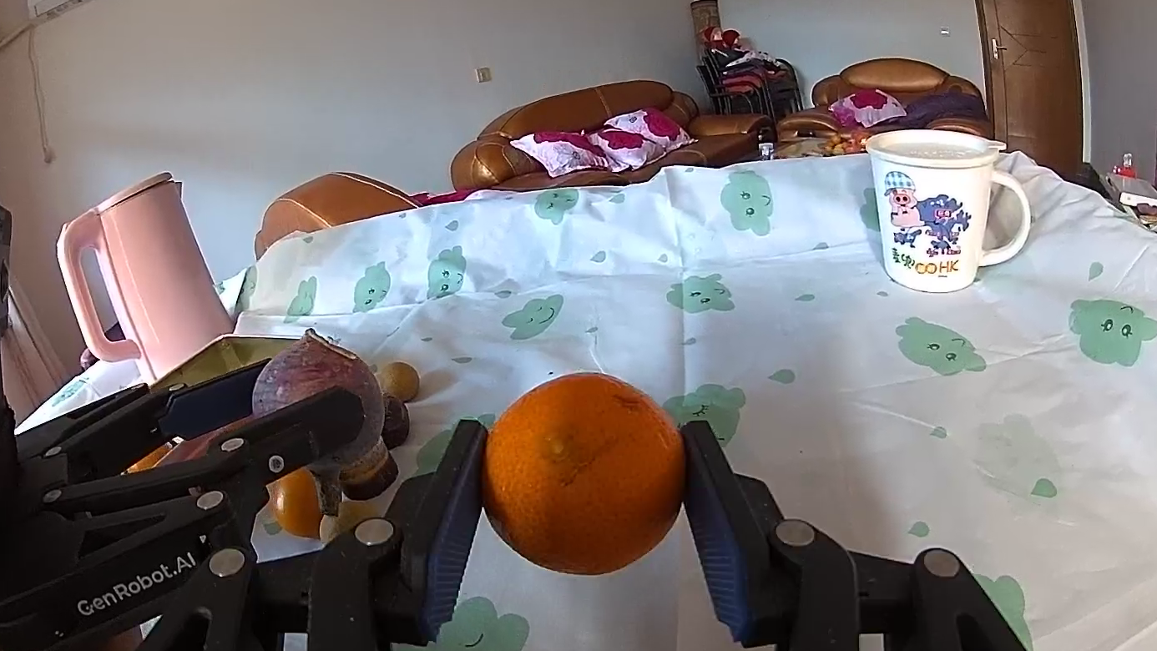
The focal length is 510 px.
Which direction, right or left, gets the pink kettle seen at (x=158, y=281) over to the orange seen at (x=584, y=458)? right
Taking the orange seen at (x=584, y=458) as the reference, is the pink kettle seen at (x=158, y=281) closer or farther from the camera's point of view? farther
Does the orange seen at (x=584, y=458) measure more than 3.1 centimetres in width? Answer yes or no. yes
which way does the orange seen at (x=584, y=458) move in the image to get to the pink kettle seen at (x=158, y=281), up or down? up
